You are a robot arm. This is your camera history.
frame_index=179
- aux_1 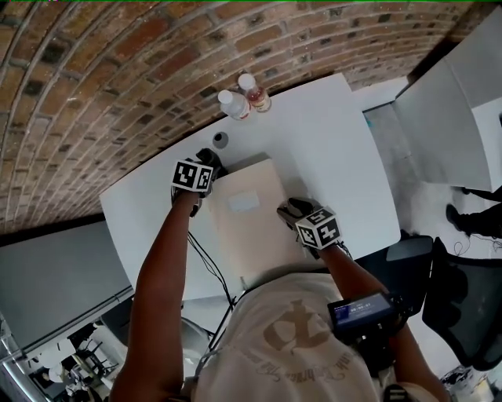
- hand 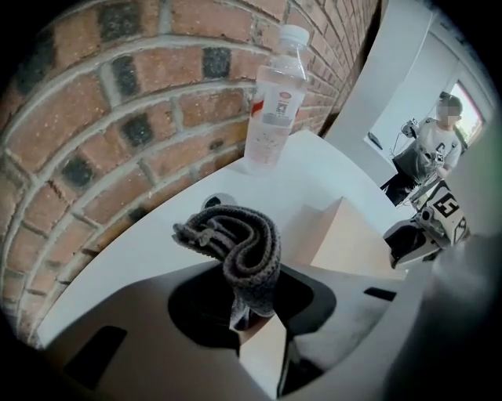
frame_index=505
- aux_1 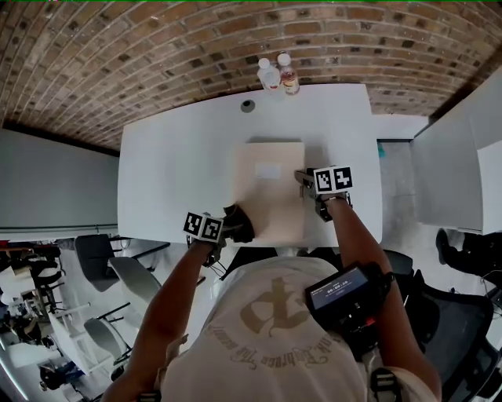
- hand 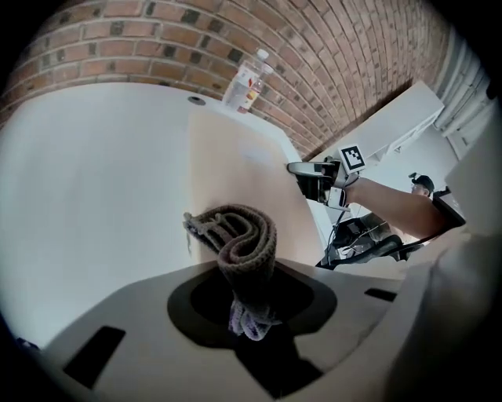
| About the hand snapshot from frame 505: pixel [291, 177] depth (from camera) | 270 mm |
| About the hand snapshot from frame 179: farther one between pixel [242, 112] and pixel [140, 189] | pixel [242, 112] |
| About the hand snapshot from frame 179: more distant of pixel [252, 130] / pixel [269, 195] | pixel [269, 195] |
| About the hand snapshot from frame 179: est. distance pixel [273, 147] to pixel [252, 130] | 43 mm |
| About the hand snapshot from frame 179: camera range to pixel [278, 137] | 157 mm |
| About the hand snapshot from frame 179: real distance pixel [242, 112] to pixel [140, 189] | 212 mm |
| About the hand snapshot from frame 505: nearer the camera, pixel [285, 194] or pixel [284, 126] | pixel [285, 194] |
